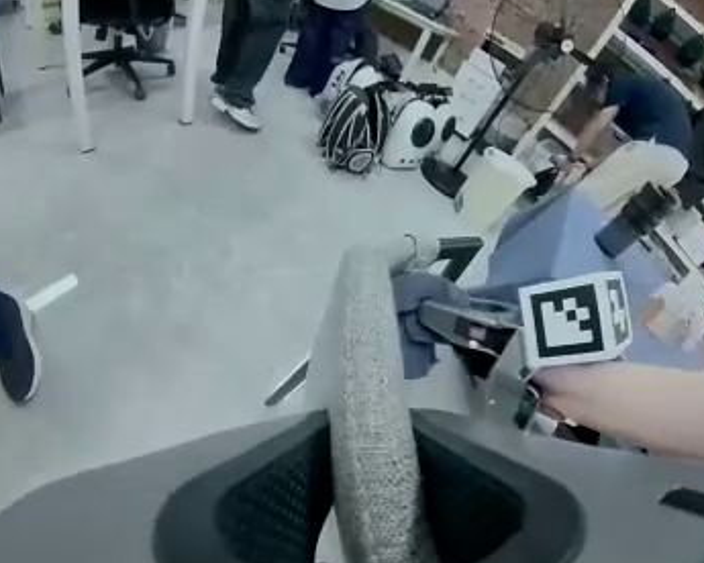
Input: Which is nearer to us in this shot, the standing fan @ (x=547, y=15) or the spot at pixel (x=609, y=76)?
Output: Looks like the spot at pixel (x=609, y=76).
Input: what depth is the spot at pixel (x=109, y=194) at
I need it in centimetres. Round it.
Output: Depth: 96 centimetres.
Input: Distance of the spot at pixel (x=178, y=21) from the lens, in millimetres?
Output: It's about 2091 millimetres away.
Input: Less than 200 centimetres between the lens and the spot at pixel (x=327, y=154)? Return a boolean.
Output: True
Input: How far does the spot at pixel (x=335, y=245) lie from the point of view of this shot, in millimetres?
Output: 1218 millimetres from the camera.
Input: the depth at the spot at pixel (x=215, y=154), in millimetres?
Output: I'd say 1273 millimetres.
